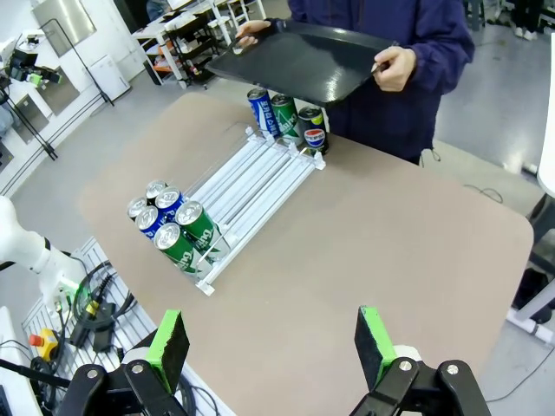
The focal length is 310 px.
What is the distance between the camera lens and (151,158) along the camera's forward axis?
0.92 metres

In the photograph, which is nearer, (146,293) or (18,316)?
(146,293)

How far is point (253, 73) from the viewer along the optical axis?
655 millimetres

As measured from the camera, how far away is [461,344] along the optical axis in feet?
1.35

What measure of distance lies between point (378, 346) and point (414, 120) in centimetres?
70.7

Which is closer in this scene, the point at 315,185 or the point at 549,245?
the point at 315,185

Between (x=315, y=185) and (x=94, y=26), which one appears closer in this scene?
(x=315, y=185)

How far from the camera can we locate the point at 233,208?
0.69 metres

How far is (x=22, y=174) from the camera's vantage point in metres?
3.33

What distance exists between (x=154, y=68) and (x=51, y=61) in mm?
1610

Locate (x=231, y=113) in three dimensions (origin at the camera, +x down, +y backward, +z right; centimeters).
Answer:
(-31.4, -93.0, -14.6)

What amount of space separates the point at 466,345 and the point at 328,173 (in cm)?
44.7

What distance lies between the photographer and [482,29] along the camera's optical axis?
2.63 m

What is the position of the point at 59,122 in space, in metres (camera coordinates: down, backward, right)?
(-1.294, -3.487, -3.044)

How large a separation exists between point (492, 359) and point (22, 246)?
70.20 inches

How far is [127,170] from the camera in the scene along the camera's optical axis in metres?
0.92

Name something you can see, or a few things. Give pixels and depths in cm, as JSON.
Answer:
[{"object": "rack", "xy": [252, 182], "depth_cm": 72.0}]

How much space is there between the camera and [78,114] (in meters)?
3.65
